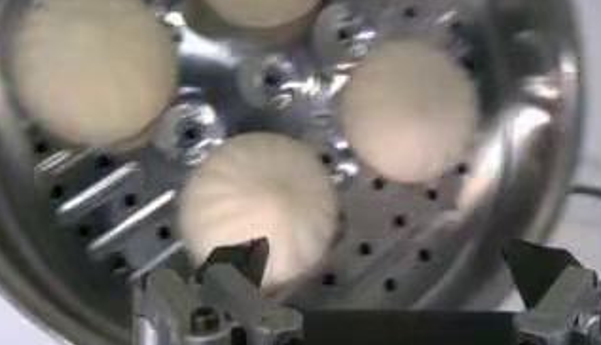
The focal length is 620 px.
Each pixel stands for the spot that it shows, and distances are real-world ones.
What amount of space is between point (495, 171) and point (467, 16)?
0.311 ft

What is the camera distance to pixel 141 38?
0.943 ft

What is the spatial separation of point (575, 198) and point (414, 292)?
0.256 metres

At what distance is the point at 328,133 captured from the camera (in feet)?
1.112

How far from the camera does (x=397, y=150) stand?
30.9cm

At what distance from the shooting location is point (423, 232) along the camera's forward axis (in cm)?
33.8

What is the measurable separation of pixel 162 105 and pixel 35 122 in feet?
0.209

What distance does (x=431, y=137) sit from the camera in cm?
30.3

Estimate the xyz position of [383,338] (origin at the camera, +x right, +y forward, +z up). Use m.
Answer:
(0.021, 0.158, -0.041)

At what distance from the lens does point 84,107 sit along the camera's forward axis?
0.285m

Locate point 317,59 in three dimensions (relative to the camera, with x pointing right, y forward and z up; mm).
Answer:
(10, 343, 63)

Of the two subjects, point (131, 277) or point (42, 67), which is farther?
point (131, 277)

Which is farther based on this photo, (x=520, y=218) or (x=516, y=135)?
(x=516, y=135)

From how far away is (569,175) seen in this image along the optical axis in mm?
278

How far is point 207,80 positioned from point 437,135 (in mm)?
126

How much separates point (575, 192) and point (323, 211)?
0.323m

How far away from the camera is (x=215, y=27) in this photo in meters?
0.337

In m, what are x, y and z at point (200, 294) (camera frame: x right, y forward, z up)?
(-0.026, 0.174, -0.032)

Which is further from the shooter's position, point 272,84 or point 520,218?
point 272,84

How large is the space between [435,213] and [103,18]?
0.640 ft

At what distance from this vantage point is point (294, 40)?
34.3 cm
